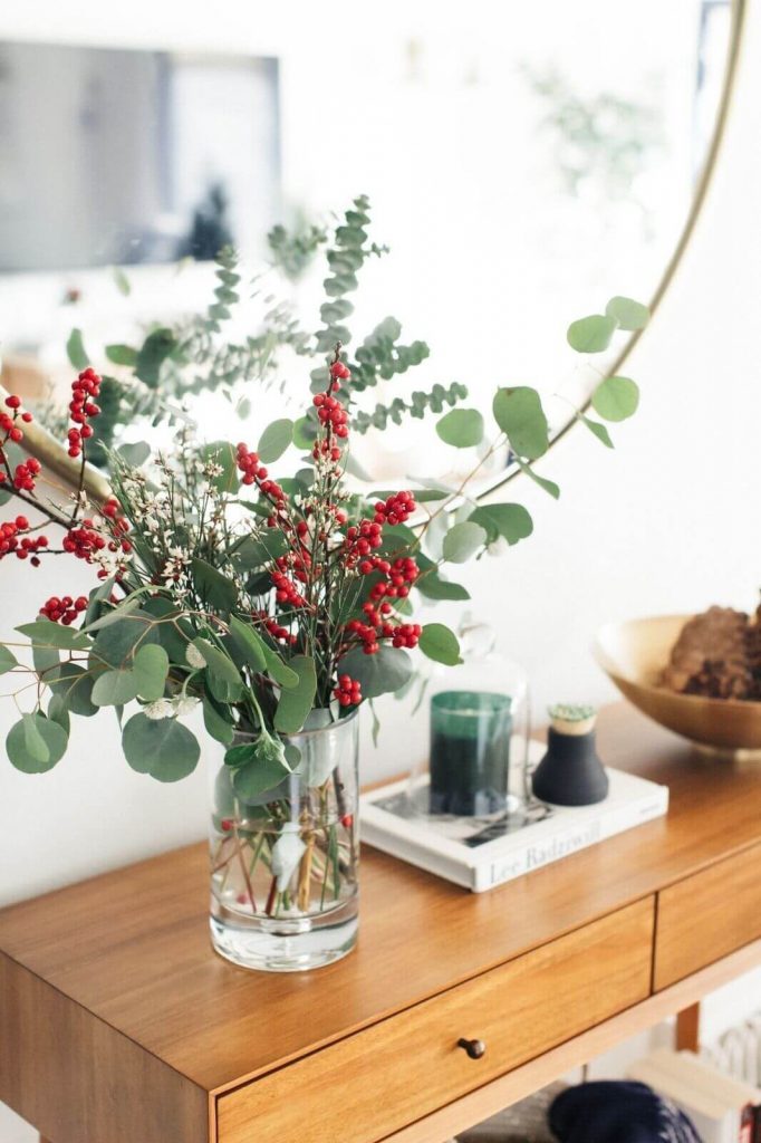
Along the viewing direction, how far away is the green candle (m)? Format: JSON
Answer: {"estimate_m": 1.94}
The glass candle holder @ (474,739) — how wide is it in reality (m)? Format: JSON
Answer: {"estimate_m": 0.09}
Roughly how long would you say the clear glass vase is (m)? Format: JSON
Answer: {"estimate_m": 0.21}
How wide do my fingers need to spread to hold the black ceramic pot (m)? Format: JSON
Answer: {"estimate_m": 0.06}
